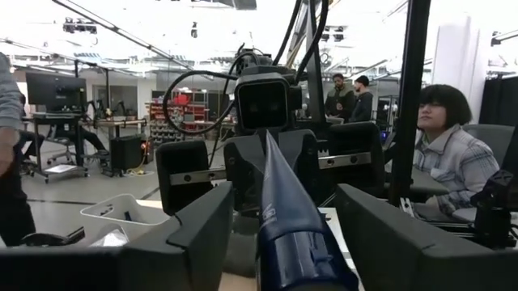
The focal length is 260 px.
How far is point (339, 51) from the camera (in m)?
4.548
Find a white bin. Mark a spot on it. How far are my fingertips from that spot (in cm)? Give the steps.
Where the fingertips would meet: pixel (285, 193), depth ≈ 11.0 cm
White bin: pixel (119, 210), depth ≈ 62.2 cm
Forward = object depth - fingertip depth = 62.2 - 11.0 = 51.2 cm
Right of the fingertips ≈ -34.9 cm
Down from the fingertips ≈ 13.1 cm
Straight-line distance = √(forward² + right² + down²) = √(51.2² + (-34.9)² + 13.1²) = 63.3 cm
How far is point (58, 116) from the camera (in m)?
3.649
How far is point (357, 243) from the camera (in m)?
0.088
